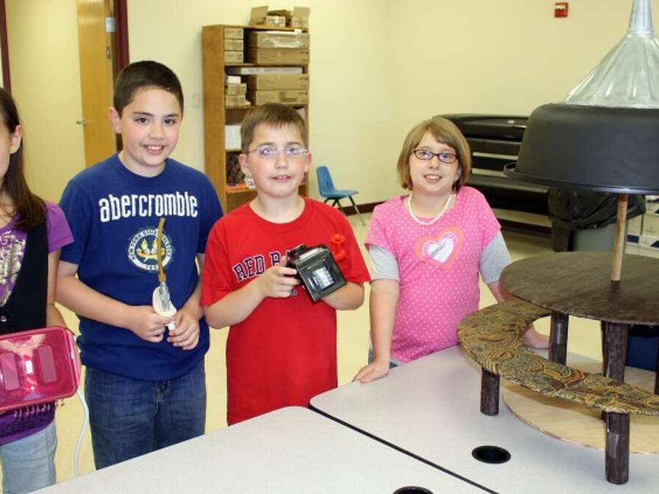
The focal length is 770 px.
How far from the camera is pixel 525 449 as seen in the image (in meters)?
1.47

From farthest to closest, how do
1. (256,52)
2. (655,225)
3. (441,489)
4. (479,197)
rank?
(256,52), (655,225), (479,197), (441,489)

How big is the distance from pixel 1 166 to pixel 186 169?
1.65 feet

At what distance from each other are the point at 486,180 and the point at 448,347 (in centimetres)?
444

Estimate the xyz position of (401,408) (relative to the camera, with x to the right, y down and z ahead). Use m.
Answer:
(0.15, 0.34, 1.63)

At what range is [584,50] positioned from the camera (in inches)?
243

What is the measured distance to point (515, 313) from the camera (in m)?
1.81

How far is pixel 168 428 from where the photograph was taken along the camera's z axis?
76.2 inches

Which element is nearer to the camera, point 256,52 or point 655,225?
point 655,225

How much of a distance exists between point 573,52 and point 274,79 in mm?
2425

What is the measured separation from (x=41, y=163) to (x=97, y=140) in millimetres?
1449

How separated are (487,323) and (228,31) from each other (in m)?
4.86

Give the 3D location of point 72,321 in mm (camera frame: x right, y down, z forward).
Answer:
(-1461, 423, 4333)

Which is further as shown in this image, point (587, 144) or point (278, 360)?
point (278, 360)

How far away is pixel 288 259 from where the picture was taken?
160 cm

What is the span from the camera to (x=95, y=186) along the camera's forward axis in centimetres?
180

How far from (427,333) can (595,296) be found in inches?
22.3

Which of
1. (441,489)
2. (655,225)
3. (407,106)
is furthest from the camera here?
(407,106)

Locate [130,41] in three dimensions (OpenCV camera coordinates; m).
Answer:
(-1.54, -1.60, 5.91)

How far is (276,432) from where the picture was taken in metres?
1.50

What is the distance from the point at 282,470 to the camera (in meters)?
1.36

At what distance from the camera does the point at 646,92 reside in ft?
4.68

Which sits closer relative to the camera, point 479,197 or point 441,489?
point 441,489
